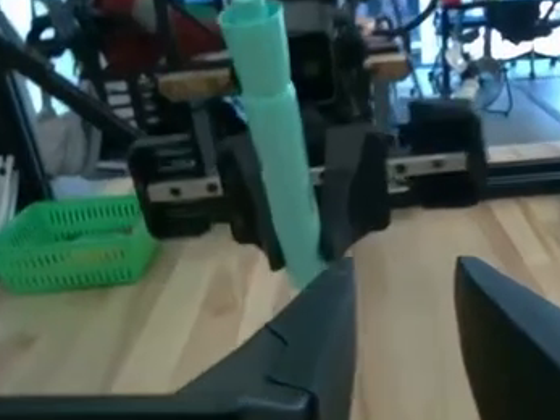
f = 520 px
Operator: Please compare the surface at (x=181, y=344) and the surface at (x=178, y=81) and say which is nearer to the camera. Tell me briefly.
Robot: I'd say the surface at (x=181, y=344).
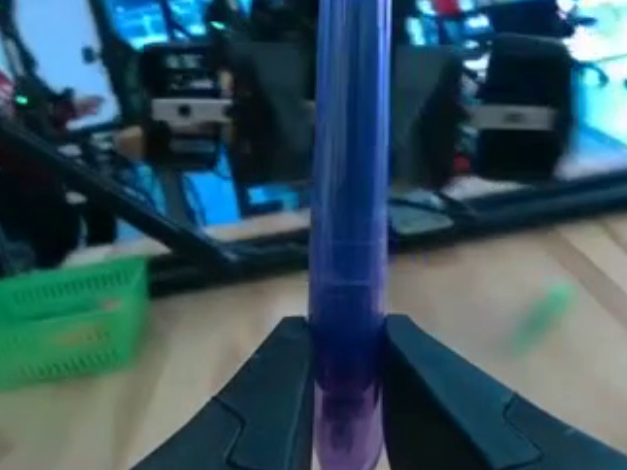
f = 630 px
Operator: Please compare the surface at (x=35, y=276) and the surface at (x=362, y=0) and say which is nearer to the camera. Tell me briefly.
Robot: I'd say the surface at (x=362, y=0).
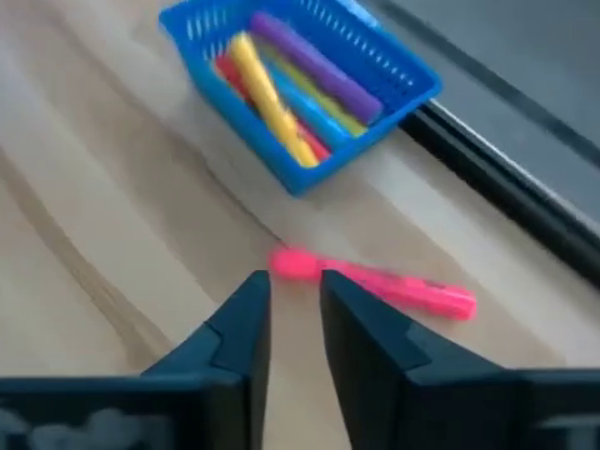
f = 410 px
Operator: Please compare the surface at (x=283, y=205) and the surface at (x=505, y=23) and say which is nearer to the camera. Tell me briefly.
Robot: I'd say the surface at (x=283, y=205).
